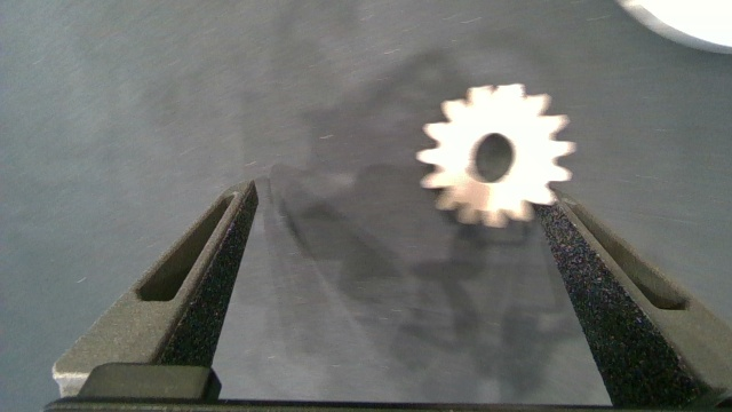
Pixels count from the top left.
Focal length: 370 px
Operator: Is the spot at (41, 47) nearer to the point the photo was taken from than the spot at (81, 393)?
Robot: no
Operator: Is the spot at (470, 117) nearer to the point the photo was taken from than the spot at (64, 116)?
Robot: yes
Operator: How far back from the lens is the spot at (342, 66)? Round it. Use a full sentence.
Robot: The spot at (342, 66) lies at roughly 13 cm from the camera.
